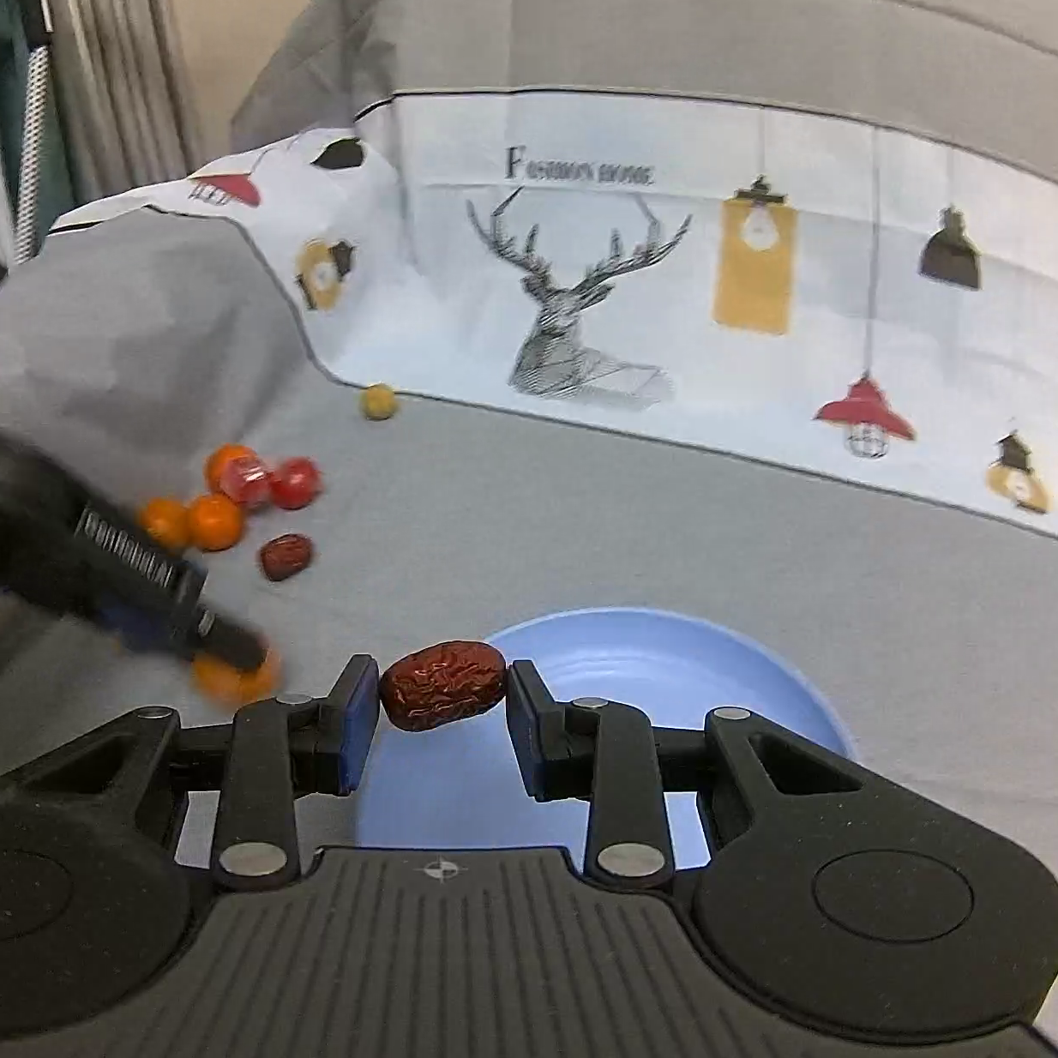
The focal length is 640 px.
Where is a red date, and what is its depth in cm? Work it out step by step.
Location: (444, 685)
Edge pixels: (432, 645), (456, 722)
Apparent span = sqrt((456 - 432)^2 + (722 - 645)^2) = 81 px
True span ≈ 1.9 cm
Distance = focal length * true span / apparent span = 640 * 1.9 / 81 = 15.0 cm
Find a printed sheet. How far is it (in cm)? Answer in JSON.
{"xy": [621, 291], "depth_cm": 47.7}
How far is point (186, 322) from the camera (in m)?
0.387
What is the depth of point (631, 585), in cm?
32.4
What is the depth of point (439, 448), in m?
0.429
